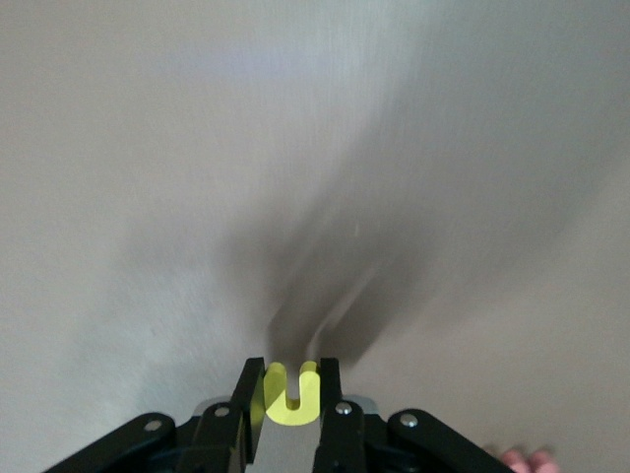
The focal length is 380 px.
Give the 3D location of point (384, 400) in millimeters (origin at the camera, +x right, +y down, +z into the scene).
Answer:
(31, 76, 176)

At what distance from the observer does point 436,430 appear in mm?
104

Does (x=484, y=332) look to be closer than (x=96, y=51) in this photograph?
No

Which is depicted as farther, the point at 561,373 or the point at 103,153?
the point at 561,373

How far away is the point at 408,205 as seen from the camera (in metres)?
0.159

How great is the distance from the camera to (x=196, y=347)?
6.71 inches

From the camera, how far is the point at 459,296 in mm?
166

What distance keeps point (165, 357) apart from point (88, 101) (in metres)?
0.113

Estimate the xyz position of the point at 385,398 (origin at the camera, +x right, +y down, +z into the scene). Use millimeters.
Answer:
(32, 74, 176)

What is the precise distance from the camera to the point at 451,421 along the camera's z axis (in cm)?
17.9

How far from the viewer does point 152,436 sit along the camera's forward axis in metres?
0.103

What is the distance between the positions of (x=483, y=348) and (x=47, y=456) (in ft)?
0.695

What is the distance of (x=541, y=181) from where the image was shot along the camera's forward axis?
157 millimetres

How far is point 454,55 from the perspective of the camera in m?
0.147

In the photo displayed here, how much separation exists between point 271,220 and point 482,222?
8.9 centimetres

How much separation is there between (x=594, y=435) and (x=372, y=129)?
0.179 m

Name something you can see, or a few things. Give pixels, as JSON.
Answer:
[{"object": "yellow letter", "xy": [293, 397]}]
